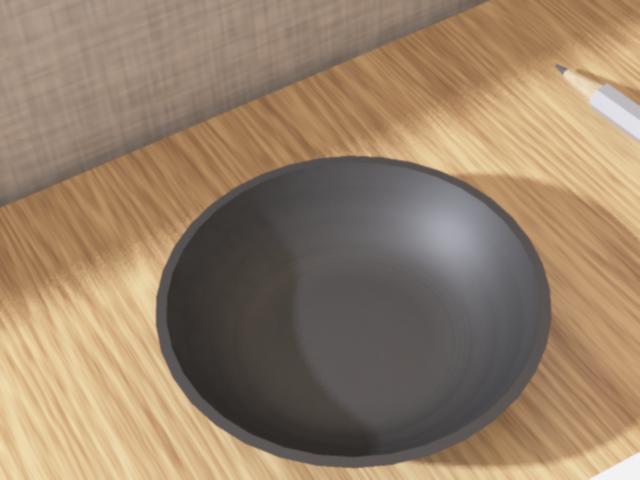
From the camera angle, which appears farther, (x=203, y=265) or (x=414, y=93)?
(x=414, y=93)

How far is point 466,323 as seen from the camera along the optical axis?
1.028ft

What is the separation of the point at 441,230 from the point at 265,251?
0.053 meters

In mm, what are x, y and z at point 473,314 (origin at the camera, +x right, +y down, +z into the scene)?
(44, 21, 314)

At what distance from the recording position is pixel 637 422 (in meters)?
0.296

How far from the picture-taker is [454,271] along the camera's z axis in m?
0.323

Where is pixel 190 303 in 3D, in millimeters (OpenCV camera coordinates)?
(-36, 18, 307)

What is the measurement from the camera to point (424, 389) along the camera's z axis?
0.989 ft

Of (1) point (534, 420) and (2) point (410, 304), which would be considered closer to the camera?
(1) point (534, 420)

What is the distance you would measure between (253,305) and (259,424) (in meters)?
0.046

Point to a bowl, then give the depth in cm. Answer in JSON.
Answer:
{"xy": [353, 311], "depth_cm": 32.0}

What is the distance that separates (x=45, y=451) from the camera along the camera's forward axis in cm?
29.8

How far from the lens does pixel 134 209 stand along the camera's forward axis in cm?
35.6

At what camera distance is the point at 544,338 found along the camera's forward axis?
0.285m

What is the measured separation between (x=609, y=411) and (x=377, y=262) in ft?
0.264

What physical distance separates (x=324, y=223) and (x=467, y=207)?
44mm

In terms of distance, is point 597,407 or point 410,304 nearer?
point 597,407

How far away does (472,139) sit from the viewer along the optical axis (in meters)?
0.372
